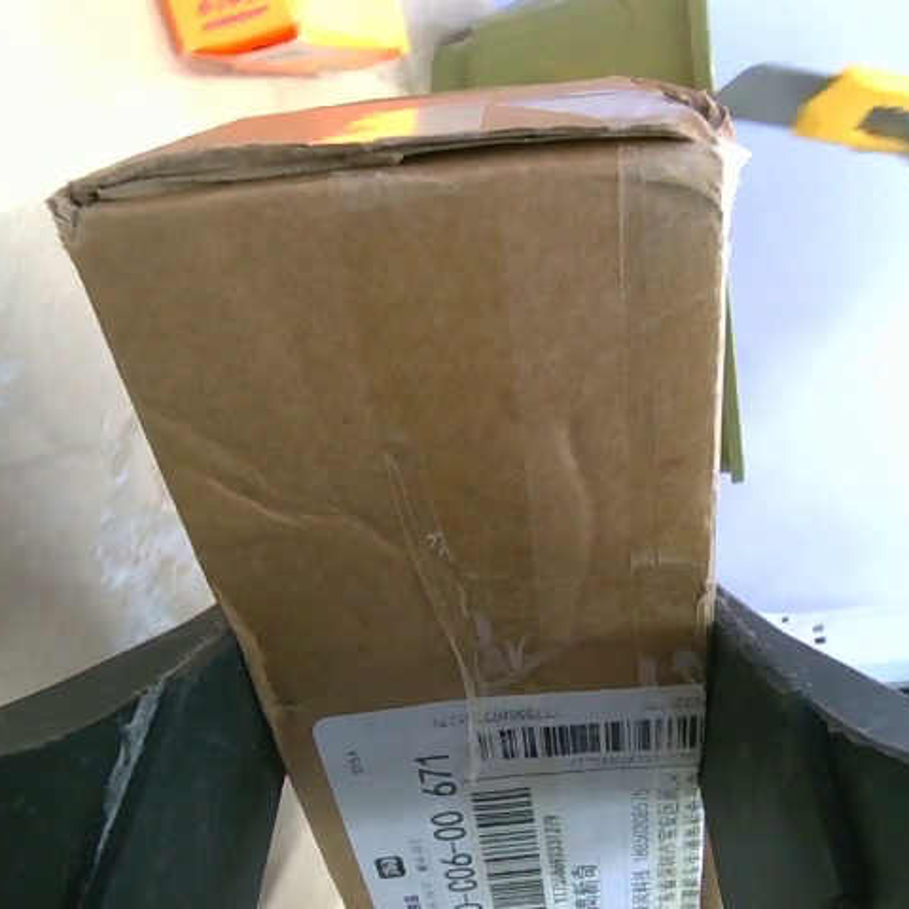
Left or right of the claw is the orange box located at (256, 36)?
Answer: left
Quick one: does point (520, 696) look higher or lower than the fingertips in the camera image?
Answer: lower
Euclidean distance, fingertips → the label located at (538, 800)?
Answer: ~43 mm
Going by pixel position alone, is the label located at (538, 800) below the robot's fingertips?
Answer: yes
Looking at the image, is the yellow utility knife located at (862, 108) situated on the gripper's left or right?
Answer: right
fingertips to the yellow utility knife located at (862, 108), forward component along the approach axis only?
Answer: ~126 mm
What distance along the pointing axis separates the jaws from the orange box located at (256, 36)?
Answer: ~164 mm
